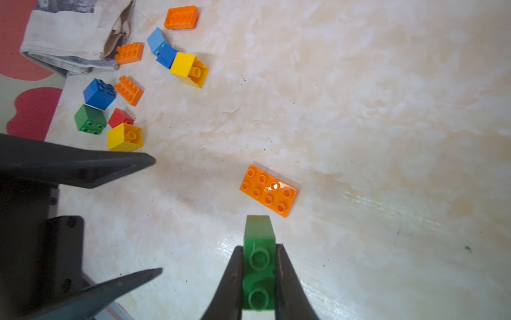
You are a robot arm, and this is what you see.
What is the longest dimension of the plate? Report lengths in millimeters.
close to 63 mm

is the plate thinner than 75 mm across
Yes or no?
Yes

